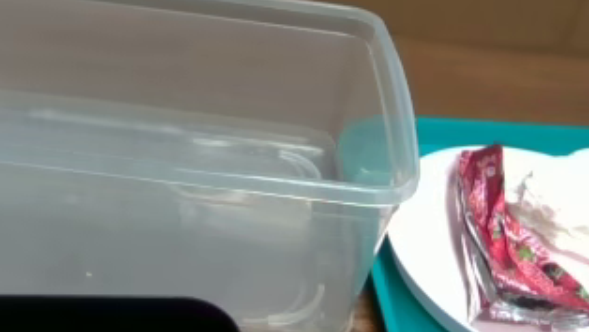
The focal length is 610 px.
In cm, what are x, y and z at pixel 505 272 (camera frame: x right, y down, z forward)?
(10.9, 5.6, 32.2)

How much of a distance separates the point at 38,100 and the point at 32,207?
19.6 cm

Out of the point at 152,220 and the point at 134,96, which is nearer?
the point at 152,220

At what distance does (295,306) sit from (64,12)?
0.233 meters

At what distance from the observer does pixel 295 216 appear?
234 millimetres

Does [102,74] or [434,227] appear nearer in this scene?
[434,227]

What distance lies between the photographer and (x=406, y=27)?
615mm

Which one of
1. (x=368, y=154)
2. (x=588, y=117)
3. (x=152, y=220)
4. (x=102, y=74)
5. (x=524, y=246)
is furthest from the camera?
(x=588, y=117)

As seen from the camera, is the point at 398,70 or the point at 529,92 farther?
the point at 529,92

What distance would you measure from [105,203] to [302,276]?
86 millimetres

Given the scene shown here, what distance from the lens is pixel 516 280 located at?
1.042 ft

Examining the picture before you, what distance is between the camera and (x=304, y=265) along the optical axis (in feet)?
0.827

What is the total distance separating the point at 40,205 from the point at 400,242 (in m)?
0.191

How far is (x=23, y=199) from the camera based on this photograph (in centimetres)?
23.0

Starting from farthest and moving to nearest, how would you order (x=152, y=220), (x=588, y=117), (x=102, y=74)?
(x=588, y=117) → (x=102, y=74) → (x=152, y=220)

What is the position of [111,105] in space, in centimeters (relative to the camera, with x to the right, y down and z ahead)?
(-12.4, -4.0, 40.6)

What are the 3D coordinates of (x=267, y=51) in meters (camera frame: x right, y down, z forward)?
(-0.017, -0.070, 0.378)

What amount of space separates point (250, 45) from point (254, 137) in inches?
2.53

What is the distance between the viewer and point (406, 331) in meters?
0.307

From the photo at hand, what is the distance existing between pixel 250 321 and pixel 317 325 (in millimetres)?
31

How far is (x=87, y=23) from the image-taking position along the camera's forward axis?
0.371m

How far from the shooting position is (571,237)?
0.360 meters

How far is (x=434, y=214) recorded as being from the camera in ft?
1.215
